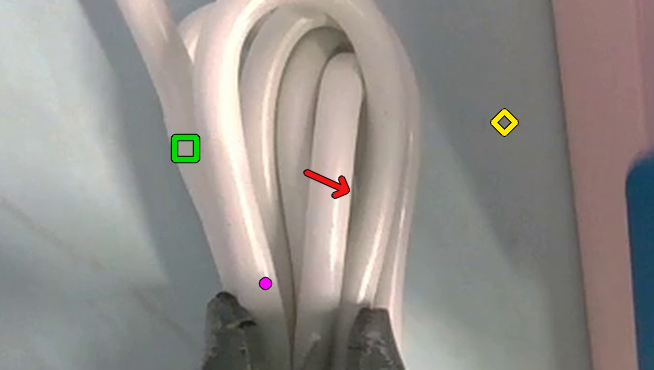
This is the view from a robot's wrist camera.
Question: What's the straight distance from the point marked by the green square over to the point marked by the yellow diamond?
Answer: The distance of the point marked by the green square from the point marked by the yellow diamond is about 7.5 centimeters.

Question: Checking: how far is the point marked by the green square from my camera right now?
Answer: The camera is separated from the point marked by the green square by 13.8 centimeters.

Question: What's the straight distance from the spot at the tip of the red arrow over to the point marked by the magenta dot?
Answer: The actual distance between the spot at the tip of the red arrow and the point marked by the magenta dot is close to 2.1 centimeters.

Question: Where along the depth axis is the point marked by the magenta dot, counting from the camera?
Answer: In this image, the depth of the point marked by the magenta dot is roughly 13.3 centimeters.

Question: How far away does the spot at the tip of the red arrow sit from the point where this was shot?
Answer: From where the picture was taken, the spot at the tip of the red arrow is about 13.7 centimeters away.

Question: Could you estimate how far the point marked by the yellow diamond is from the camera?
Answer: The image puts the point marked by the yellow diamond at a depth of 17.9 centimeters.

